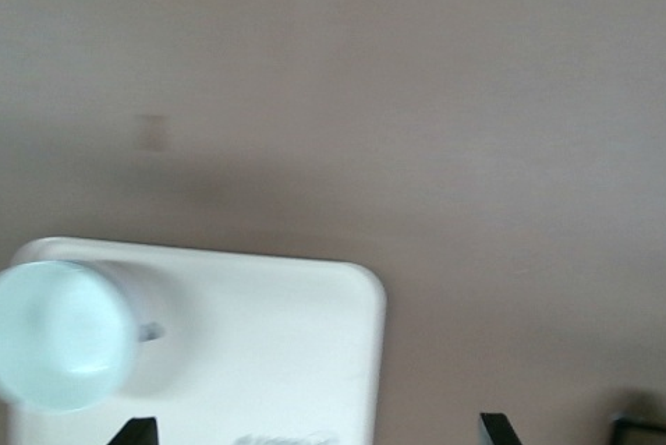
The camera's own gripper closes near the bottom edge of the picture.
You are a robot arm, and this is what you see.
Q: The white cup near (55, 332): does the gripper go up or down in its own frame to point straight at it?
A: down
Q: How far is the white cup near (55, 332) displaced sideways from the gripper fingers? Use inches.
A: left: 10 in
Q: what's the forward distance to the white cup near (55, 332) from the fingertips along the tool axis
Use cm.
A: ~28 cm
